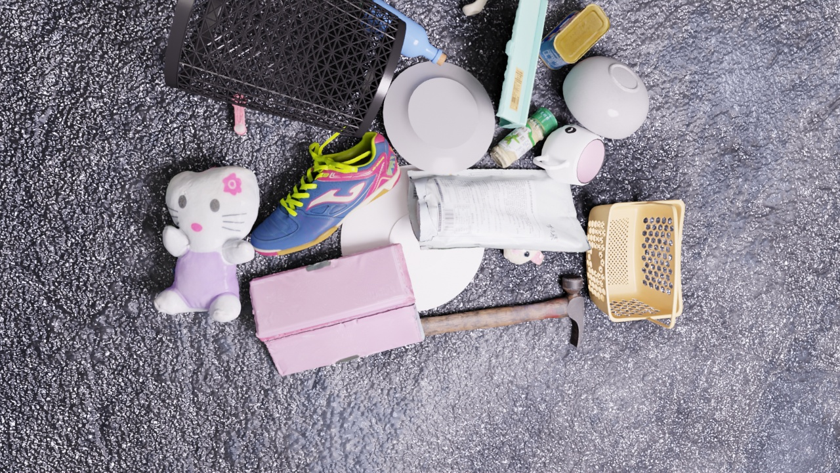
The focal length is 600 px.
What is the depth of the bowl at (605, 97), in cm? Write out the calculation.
Edge pixels: (563, 97), (648, 97)
Physical span ≈ 12.8 cm
Span in pixels = 648 - 563 = 85 px
Distance from the camera = focal length * physical span / span in pixels = 600 * 12.8 / 85 = 90.4 cm
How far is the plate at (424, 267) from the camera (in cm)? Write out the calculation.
Edge pixels: (370, 202), (458, 294)
Physical span ≈ 19.5 cm
Span in pixels = sqrt((458 - 370)^2 + (294 - 202)^2) = 127 px
Distance from the camera = focal length * physical span / span in pixels = 600 * 19.5 / 127 = 92.1 cm
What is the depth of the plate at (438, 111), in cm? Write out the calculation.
Edge pixels: (444, 63), (444, 174)
Physical span ≈ 16.5 cm
Span in pixels = 174 - 63 = 111 px
Distance from the camera = focal length * physical span / span in pixels = 600 * 16.5 / 111 = 89.2 cm
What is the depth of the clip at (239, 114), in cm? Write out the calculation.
Edge pixels: (238, 93), (240, 135)
Physical span ≈ 5.9 cm
Span in pixels = sqrt((240 - 238)^2 + (135 - 93)^2) = 42 px
Distance from the camera = focal length * physical span / span in pixels = 600 * 5.9 / 42 = 84.3 cm
